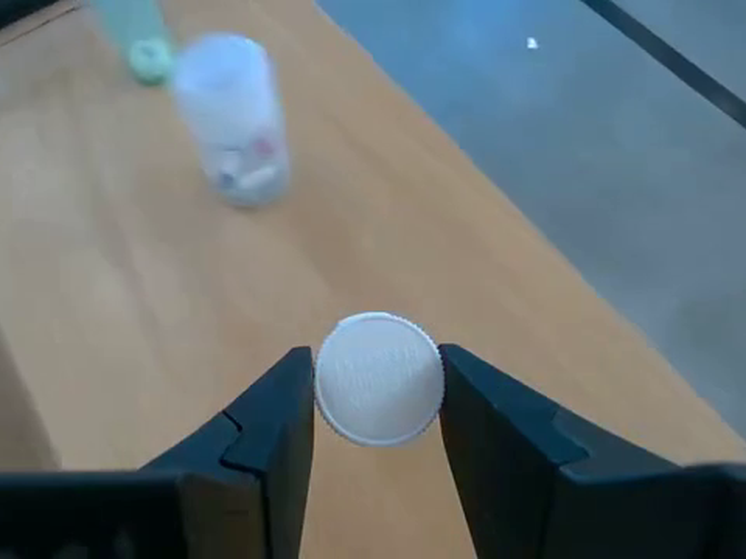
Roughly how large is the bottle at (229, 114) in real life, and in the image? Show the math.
Real span ~ 6.2 cm
Endpoints: (213, 35), (249, 205)
Apparent span = sqrt((249 - 213)**2 + (205 - 35)**2) = 174 px
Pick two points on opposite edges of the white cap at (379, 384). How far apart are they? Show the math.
Real span ~ 2.6 cm
Endpoints: (379, 312), (379, 444)
Apparent span = 444 - 312 = 132 px
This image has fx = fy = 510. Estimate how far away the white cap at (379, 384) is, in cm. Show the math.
Distance = focal length * real span / apparent span = 510 * 2.6 / 132 = 10.0 cm
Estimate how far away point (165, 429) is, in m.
0.175
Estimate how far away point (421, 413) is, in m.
0.096
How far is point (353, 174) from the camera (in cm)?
20.7
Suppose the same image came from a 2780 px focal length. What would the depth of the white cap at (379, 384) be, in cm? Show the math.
Distance = focal length * real span / apparent span = 2780 * 2.6 / 132 = 54.8 cm
